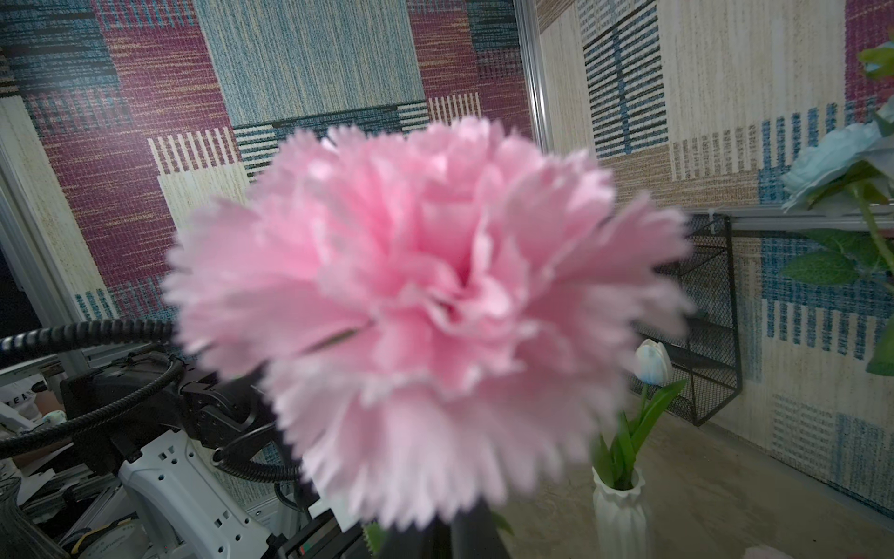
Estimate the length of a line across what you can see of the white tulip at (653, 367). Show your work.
Real size ≈ 4.3 cm
Endpoints: (652, 384), (655, 341)
Apparent size = √((655 - 652)² + (384 - 341)²) = 43 px
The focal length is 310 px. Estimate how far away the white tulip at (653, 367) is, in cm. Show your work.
Distance from the camera = focal length × real size / apparent size = 310 × 4.3 / 43 = 31.0 cm
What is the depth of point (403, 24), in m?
0.679
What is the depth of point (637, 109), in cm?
59.3
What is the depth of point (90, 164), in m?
0.537
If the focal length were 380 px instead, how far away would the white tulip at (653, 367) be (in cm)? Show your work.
Distance from the camera = focal length × real size / apparent size = 380 × 4.3 / 43 = 38.0 cm
